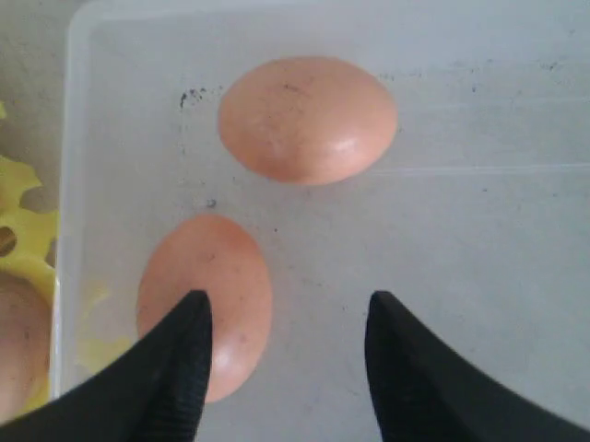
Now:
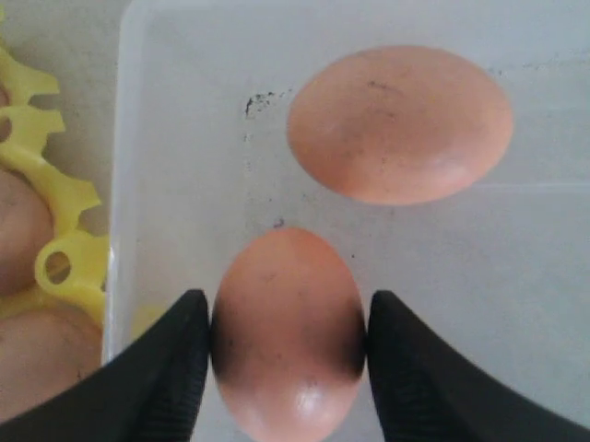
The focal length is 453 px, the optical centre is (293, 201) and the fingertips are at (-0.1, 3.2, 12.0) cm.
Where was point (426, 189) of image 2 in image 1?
[332, 172]
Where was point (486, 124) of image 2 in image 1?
[375, 121]
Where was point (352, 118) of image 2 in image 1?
[271, 114]
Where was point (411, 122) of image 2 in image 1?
[318, 118]
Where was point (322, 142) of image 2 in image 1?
[247, 133]
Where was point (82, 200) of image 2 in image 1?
[24, 181]
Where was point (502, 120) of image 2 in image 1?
[388, 117]
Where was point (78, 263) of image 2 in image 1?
[23, 238]
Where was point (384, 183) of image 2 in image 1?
[299, 167]
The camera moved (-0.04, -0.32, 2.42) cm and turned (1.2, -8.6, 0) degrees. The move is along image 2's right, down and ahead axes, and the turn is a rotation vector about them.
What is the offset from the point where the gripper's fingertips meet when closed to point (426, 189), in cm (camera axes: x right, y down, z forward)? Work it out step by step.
In image 1: (332, 172)
Lens distortion: small
With the camera's turn undone = (332, 172) rotated by (-1.2, 8.6, 0) degrees = (402, 181)
Shift in x = 402 - 426 = -24 px
Pixels from centre = 402 - 293 = 109 px
Depth = (focal length × move right - pixels from centre × move ahead) / shift = (453 × (-0.04) - 109 × 2.42) / (-24) = (-18.12 - 263.78) / (-24) = -281.9 / (-24) = 11.7 cm
Right of the camera = (x - centre x) × depth / focal length = (426 - 293) × 11.7 / 453 = 3.4 cm
Down from the camera = (y - centre y) × depth / focal length = (189 - 201) × 11.7 / 453 = -0.3 cm
Offset = (right, down, depth) - fingertips = (3.4, -0.3, 11.7) - (-0.1, 3.2, 12.0) = (3.5, -3.5, -0.3) cm
Is that point where the fingertips would close? no
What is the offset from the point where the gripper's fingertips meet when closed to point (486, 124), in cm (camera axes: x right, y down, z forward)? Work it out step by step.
In image 1: (375, 121)
Lens distortion: small
With the camera's turn undone = (375, 121) rotated by (-1.2, 8.6, 0) degrees = (447, 128)
Shift in x = 447 - 486 = -39 px
Pixels from centre = 447 - 293 = 154 px
Depth = (focal length × move right - pixels from centre × move ahead) / shift = (453 × (-0.04) - 154 × 2.42) / (-39) = (-18.12 - 372.68) / (-39) = -390.8 / (-39) = 10.0 cm
Right of the camera = (x - centre x) × depth / focal length = (486 - 293) × 10.0 / 453 = 4.3 cm
Down from the camera = (y - centre y) × depth / focal length = (124 - 201) × 10.0 / 453 = -1.7 cm
Offset = (right, down, depth) - fingertips = (4.3, -1.7, 10.0) - (-0.1, 3.2, 12.0) = (4.4, -4.9, -2.0) cm
Is that point where the fingertips would close? no
